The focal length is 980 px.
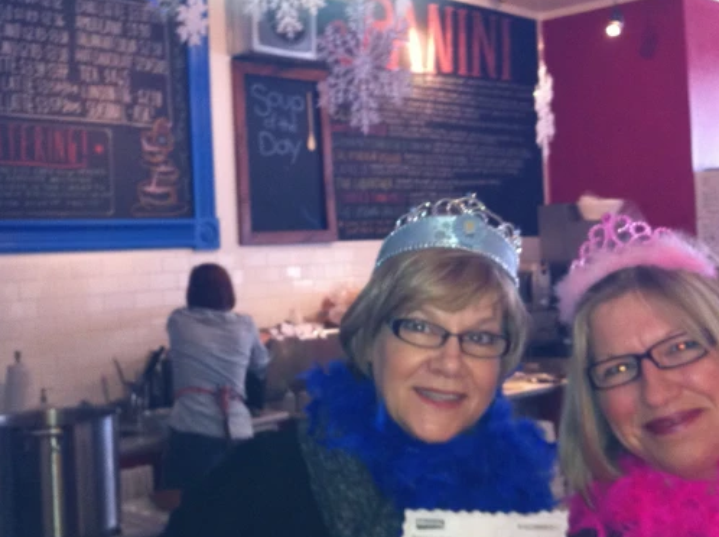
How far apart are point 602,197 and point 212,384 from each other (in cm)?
353

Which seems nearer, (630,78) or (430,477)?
(430,477)

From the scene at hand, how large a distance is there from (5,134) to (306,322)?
1.76 meters

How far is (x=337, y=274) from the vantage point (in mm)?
5212

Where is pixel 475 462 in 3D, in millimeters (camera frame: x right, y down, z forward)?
(189, 315, 1600)

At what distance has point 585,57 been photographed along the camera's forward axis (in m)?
6.55

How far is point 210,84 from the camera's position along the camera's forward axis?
4590 mm

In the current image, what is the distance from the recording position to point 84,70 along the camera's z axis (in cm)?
411

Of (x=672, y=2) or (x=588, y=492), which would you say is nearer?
(x=588, y=492)

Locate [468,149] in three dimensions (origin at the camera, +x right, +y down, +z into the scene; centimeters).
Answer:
(68, -74, 609)

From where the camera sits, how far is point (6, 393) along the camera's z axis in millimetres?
3809

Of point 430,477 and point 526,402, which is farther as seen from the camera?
point 526,402

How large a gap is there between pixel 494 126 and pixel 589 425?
4.77 m

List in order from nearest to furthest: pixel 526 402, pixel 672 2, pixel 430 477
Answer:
pixel 430 477 < pixel 526 402 < pixel 672 2

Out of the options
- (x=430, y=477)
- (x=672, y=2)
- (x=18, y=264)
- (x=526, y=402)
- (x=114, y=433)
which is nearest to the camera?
(x=430, y=477)

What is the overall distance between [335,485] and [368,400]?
0.59 ft

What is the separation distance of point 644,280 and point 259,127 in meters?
3.43

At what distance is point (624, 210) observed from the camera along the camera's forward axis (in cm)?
601

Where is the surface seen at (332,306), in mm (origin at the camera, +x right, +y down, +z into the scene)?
(-133, 192, 4963)

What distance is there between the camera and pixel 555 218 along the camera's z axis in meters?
6.24

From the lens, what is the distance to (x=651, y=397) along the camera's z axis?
5.04 feet

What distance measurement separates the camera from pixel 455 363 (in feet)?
5.27

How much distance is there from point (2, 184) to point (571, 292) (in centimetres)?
280
